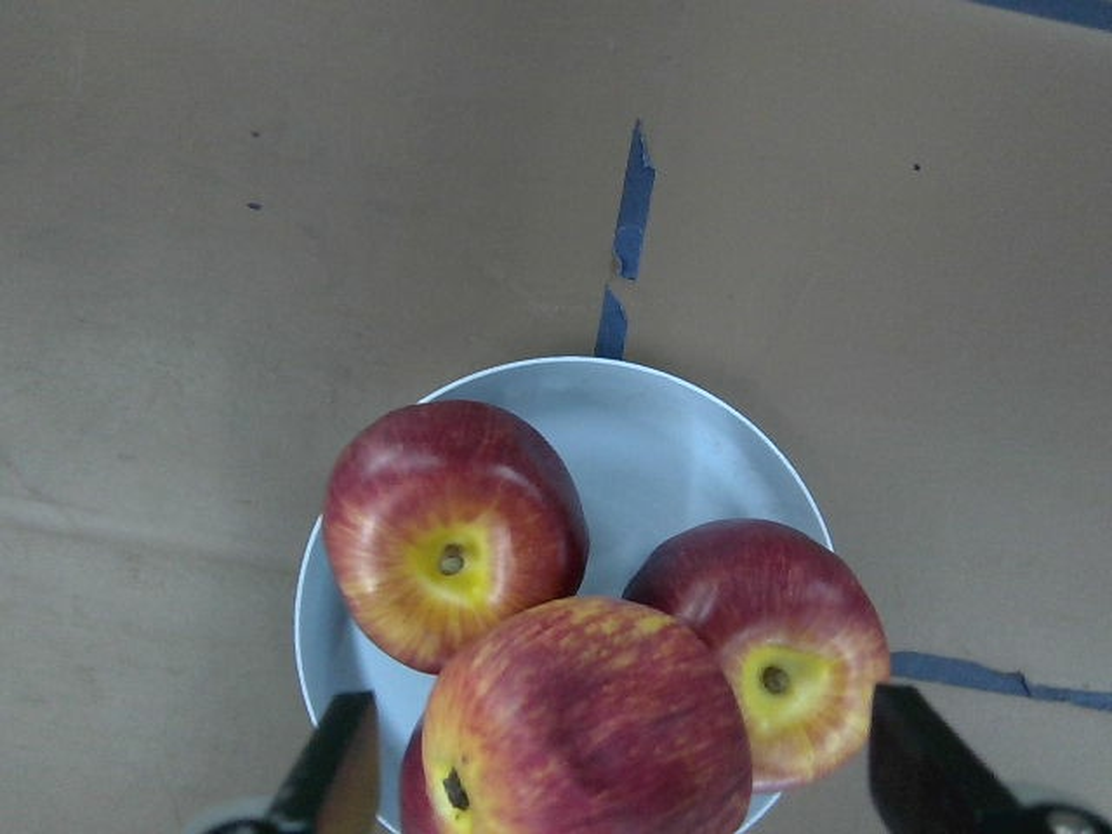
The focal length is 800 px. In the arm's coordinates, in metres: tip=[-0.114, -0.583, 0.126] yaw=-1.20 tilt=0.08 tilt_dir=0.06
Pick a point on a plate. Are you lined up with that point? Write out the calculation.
Plate: at (662, 459)
Spot straight below the gripper: (616, 696)
Gap right in the image ≈ 0.026 m
Gap up in the image ≈ 0.041 m
Image right, in the arm's axes = (cos(yaw), sin(yaw)) = (cos(-1.20), sin(-1.20)) = (0.362, -0.932)
Image up, in the arm's axes = (-sin(yaw), cos(yaw)) = (0.932, 0.362)
Move = gap right × image right + gap up × image up = 0.026 × (0.362, -0.932) + 0.041 × (0.932, 0.362) = (0.048, -0.009) m
Target = tip + move = (-0.114, -0.583) + (0.048, -0.009) = (-0.066, -0.592) m
Length of the move = √(0.048² + (-0.009)²) = 0.049 m
Lined up (within 0.02 m)? 0.049 ≥ 0.02, so no
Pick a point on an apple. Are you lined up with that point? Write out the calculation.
Apple: at (454, 511)
Spot straight below the gripper: (616, 696)
Gap right in the image ≈ -0.038 m
Gap up in the image ≈ 0.034 m
Image right, in the arm's axes = (cos(yaw), sin(yaw)) = (cos(-1.20), sin(-1.20)) = (0.362, -0.932)
Image up, in the arm's axes = (-sin(yaw), cos(yaw)) = (0.932, 0.362)
Move = gap right × image right + gap up × image up = -0.038 × (0.362, -0.932) + 0.034 × (0.932, 0.362) = (0.018, 0.048) m
Target = tip + move = (-0.114, -0.583) + (0.018, 0.048) = (-0.096, -0.535) m
Length of the move = √(0.018² + 0.048²) = 0.051 m
Lined up (within 0.02 m)? 0.051 ≥ 0.02, so no
